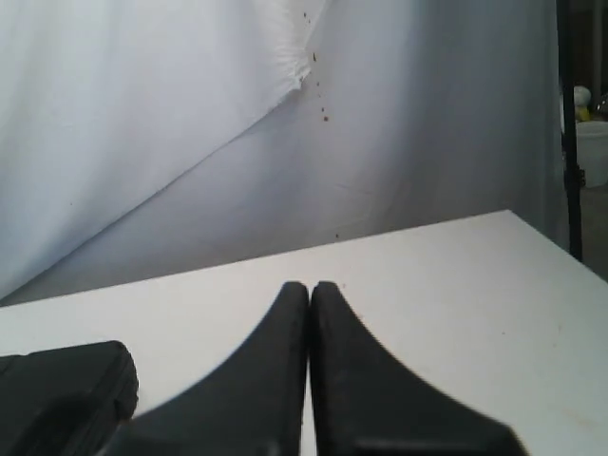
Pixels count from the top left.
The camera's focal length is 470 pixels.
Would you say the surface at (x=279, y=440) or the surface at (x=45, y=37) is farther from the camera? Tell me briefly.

Probably the surface at (x=45, y=37).

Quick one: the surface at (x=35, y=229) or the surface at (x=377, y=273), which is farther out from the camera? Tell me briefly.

Probably the surface at (x=35, y=229).

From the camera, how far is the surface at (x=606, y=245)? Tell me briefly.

Somewhere near 2.132 m.

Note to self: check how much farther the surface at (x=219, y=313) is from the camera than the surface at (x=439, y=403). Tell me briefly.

by 0.533 m

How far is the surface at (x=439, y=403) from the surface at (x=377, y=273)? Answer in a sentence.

It comes to 0.562 m.

